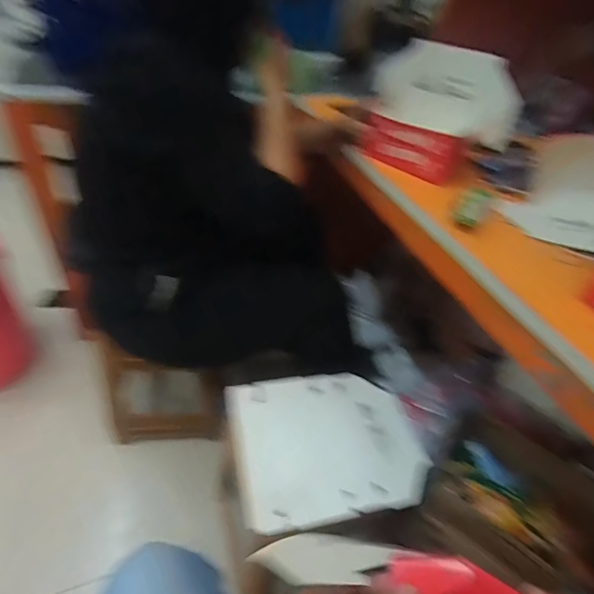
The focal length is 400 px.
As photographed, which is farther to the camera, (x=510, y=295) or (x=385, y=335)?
(x=385, y=335)

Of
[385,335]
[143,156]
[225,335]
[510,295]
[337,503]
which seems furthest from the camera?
[385,335]

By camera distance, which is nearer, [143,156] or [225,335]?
[143,156]

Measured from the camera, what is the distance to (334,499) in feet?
2.40

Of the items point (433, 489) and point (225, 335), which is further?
point (225, 335)

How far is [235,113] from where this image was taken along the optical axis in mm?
768

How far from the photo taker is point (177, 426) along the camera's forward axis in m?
1.16

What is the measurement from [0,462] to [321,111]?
5.341 feet

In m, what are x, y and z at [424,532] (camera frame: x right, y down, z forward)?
(0.280, 0.518, 0.873)

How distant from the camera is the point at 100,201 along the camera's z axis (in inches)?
33.08

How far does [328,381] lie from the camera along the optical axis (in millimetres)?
913

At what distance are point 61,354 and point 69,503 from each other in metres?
0.56

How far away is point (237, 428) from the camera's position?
804 mm

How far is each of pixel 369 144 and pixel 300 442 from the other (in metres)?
0.65

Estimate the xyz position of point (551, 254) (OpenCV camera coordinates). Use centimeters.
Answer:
(40.7, -6.7, 63.4)

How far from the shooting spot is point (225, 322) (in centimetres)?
93.0

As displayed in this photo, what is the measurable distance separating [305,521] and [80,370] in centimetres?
119.8

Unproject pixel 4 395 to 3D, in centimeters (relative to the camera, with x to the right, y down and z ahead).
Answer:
(-105.0, 35.5, 142.2)

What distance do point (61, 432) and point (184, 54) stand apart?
1.43 metres

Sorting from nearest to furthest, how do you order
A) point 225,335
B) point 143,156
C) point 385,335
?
point 143,156 → point 225,335 → point 385,335

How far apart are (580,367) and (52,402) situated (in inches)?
65.59

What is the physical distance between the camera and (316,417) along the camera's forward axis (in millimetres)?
847

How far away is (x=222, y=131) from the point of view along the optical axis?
2.592ft
